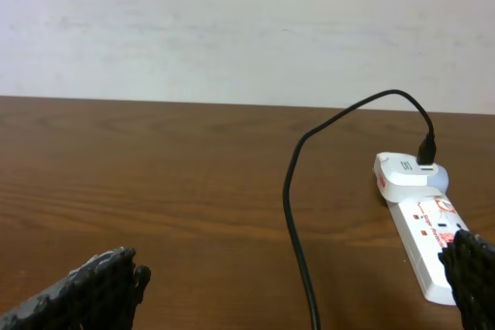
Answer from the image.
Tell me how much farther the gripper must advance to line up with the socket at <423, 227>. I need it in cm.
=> 17.7 cm
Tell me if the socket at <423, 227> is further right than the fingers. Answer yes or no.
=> yes
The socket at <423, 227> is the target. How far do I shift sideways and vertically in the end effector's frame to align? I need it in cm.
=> right 13.9 cm, down 12.1 cm
